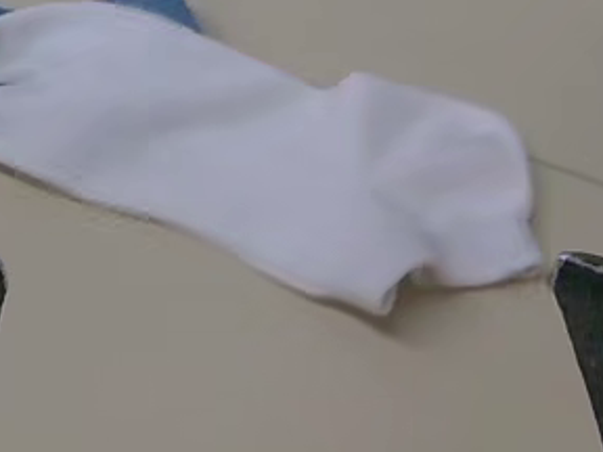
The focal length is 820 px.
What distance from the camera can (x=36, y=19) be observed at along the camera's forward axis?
30.1 centimetres

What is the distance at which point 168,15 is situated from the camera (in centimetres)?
31.5

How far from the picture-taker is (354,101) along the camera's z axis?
0.281 metres

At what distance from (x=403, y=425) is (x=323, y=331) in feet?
0.113

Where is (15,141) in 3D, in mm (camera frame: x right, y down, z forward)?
(-97, -29, 271)

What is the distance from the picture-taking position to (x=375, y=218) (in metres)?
0.248

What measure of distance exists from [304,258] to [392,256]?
25mm

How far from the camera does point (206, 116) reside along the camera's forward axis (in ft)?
0.923

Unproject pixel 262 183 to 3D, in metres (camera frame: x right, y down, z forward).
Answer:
(-0.013, -0.014, 0.262)

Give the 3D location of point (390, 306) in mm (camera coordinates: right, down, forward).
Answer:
(23, 21, 224)

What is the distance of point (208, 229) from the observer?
25.0 cm

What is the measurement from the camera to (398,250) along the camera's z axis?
237 millimetres

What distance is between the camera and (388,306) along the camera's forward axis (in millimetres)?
222

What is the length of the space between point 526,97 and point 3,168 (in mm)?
182

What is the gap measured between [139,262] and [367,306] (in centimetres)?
6.9

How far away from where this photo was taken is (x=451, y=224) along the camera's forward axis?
0.247 meters
